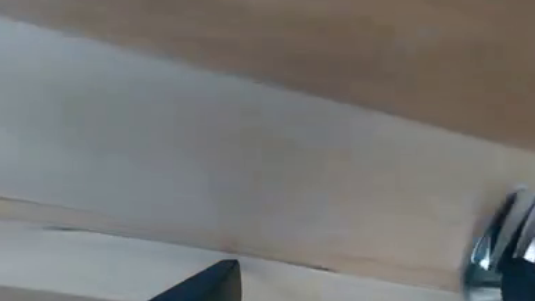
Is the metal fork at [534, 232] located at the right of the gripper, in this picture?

Yes.

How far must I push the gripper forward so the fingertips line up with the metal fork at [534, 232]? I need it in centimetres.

1.1 cm more.

